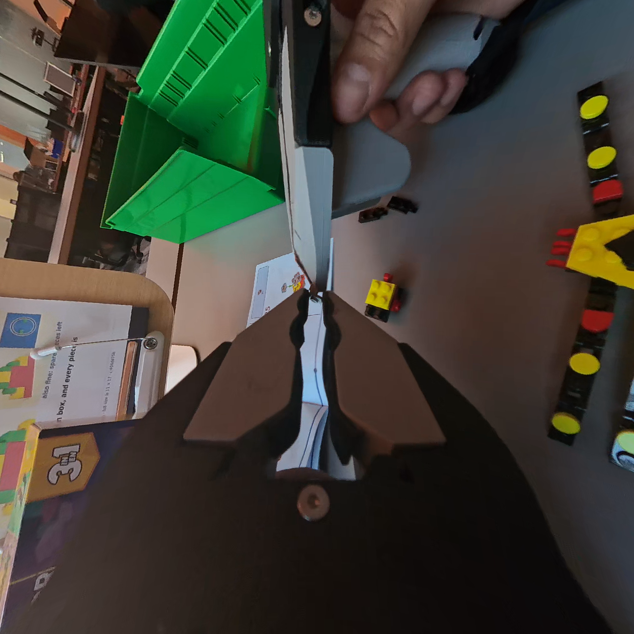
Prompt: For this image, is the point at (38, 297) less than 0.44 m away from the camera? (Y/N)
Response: Y.

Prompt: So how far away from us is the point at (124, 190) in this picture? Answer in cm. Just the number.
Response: 39

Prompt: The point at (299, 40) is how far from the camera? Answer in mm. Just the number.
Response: 89

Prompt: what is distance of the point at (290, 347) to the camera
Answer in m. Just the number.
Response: 0.09

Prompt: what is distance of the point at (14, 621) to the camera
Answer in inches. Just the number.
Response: 5

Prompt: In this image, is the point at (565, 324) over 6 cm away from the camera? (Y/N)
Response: Y.

